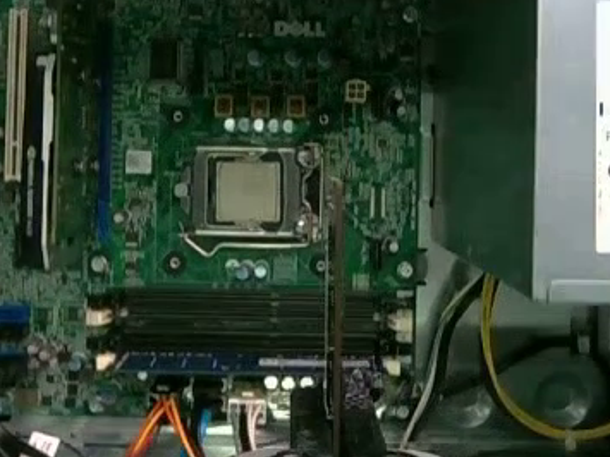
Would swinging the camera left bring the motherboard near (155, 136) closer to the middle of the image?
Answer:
yes
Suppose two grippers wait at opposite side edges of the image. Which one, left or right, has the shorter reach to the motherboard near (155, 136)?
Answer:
left
